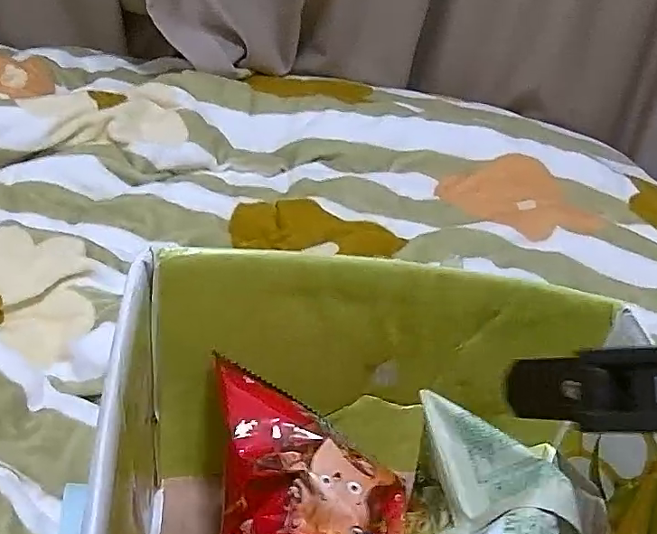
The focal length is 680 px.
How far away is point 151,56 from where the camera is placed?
120.1 cm

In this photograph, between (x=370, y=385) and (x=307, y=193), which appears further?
(x=307, y=193)

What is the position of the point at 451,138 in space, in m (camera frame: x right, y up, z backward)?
(0.201, 0.211, -1.074)

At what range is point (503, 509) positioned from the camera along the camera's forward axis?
25.0 centimetres

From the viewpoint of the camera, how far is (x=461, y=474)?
0.267 metres

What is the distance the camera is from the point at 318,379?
0.316 m

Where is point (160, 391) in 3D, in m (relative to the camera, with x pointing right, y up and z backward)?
(-0.075, -0.055, -0.292)

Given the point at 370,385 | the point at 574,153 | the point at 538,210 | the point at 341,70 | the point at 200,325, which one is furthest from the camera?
the point at 341,70

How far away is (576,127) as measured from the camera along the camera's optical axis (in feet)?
4.727

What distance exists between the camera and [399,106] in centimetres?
112.9

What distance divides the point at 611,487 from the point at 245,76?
1019 mm

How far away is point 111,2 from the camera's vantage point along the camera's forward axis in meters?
1.156

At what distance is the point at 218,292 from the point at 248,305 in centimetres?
1.5

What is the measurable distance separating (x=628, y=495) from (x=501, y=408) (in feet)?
0.277

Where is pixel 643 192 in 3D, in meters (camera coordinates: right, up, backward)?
(0.591, 0.158, -1.166)

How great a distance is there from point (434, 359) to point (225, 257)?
116 mm

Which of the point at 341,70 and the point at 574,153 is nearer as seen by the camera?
the point at 574,153

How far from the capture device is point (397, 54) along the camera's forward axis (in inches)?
51.37

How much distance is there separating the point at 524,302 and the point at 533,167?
2.673ft

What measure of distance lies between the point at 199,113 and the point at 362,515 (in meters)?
0.830

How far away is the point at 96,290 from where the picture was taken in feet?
2.142

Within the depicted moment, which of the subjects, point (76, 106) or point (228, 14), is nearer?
point (76, 106)

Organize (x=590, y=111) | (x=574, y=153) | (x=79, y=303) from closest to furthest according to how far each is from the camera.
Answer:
(x=79, y=303)
(x=574, y=153)
(x=590, y=111)
